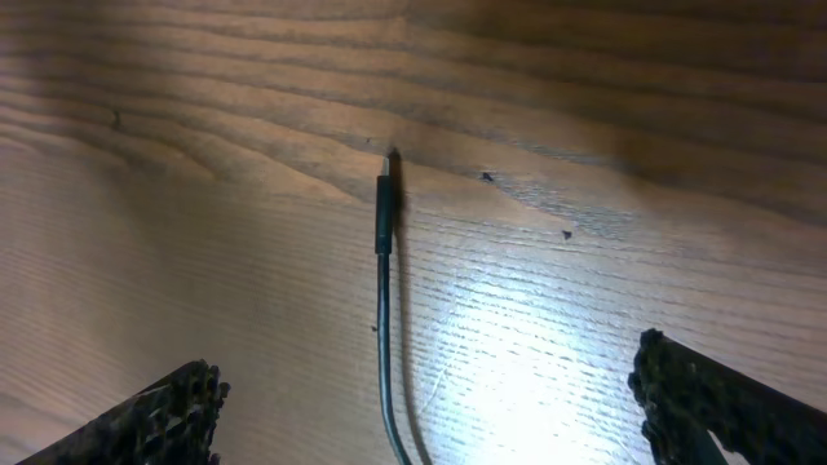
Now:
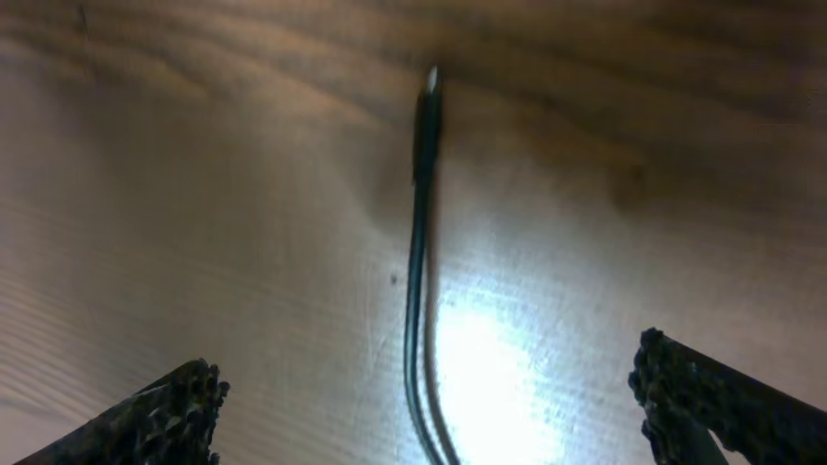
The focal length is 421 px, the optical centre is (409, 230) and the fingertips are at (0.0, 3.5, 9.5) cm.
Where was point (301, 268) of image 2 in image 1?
[298, 317]
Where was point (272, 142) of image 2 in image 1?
[265, 214]
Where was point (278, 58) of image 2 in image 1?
[266, 146]
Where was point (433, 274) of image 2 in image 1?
[406, 324]
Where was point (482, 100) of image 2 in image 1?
[434, 176]
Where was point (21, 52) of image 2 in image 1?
[75, 147]
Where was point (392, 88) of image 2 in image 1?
[358, 168]
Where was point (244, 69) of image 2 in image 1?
[241, 155]
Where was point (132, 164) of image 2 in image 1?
[161, 233]
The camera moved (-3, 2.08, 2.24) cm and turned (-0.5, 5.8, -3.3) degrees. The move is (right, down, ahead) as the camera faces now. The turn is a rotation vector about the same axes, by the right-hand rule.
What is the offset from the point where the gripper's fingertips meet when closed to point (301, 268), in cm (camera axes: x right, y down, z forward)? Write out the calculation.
Match in image 1: (298, 317)
Lens distortion: small
Without the rotation = (298, 317) rotated by (0.5, -5.8, 3.3) degrees = (246, 308)
Disparity in x = 246 - 301 = -55 px
Pixels from centre = 246 - 409 = -163 px
Depth = (focal length * move right - pixels from centre * move ahead) / disparity = (421 * (-3) - (-163) * 2.24) / (-55) = (-1263 - (-365.12)) / (-55) = -897.88 / (-55) = 16.3 cm
Right of the camera = (x - centre x) * depth / focal length = (301 - 409) * 16.3 / 421 = -4.2 cm
Down from the camera = (y - centre y) * depth / focal length = (268 - 230) * 16.3 / 421 = 1.5 cm
Offset = (right, down, depth) - fingertips = (-4.2, 1.5, 16.3) - (0.0, 3.5, 9.5) = (-4.2, -2.0, 6.8) cm
Between the fingers? no
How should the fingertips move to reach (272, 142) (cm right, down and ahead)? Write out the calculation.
Match in image 1: (265, 214)
Lens distortion: small
Without the rotation = (265, 214) rotated by (0.5, -5.8, 3.3) degrees = (217, 200)
Disparity in y = 200 - 142 = 58 px
Pixels from centre = 200 - 230 = -30 px
Depth = (focal length * move down - pixels from centre * move ahead) / disparity = (421 * 2.08 - (-30) * 2.24) / 58 = (875.68 - (-67.2)) / 58 = 942.88 / 58 = 16.3 cm
Right of the camera = (x - centre x) * depth / focal length = (272 - 409) * 16.3 / 421 = -5.3 cm
Down from the camera = (y - centre y) * depth / focal length = (142 - 230) * 16.3 / 421 = -3.4 cm
Offset = (right, down, depth) - fingertips = (-5.3, -3.4, 16.3) - (0.0, 3.5, 9.5) = (-5.3, -6.9, 6.8) cm
Between the fingers? no
